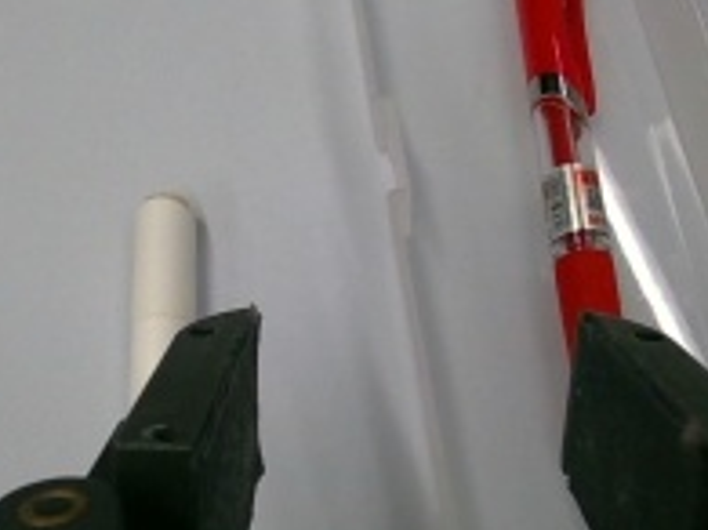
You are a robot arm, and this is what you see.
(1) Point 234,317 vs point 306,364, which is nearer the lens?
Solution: point 234,317
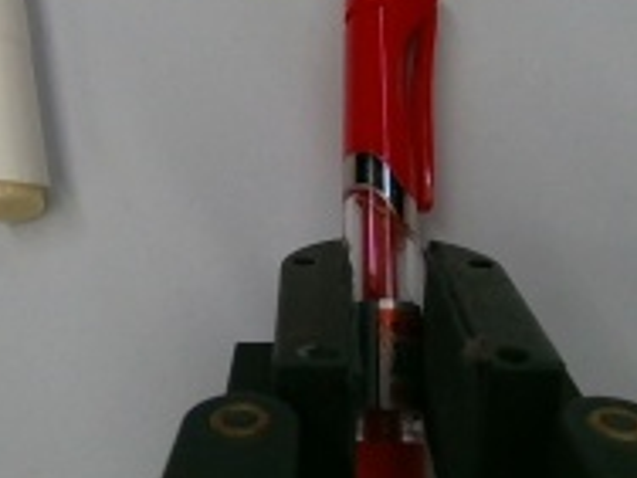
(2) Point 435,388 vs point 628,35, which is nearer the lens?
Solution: point 435,388
